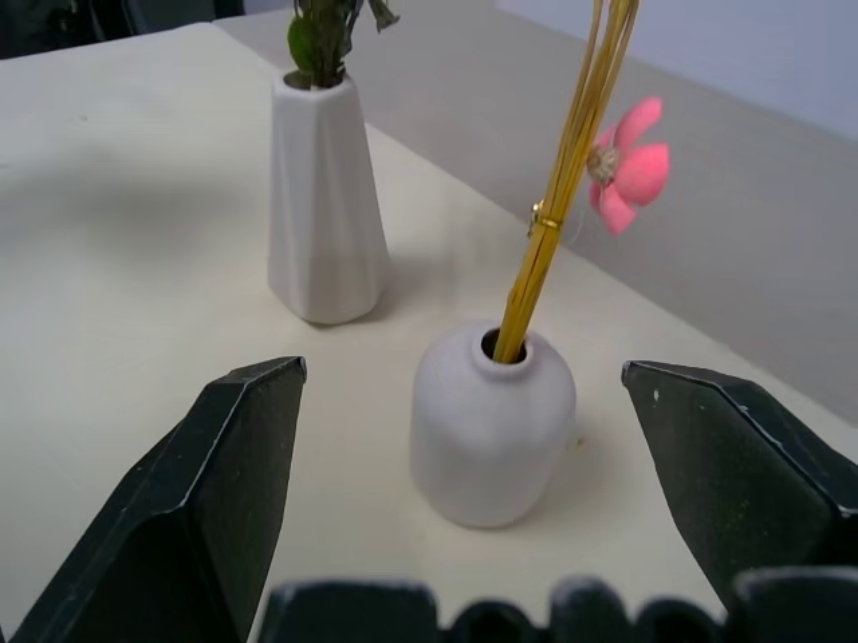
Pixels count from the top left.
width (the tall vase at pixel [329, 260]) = 59 mm
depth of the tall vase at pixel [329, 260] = 303 mm
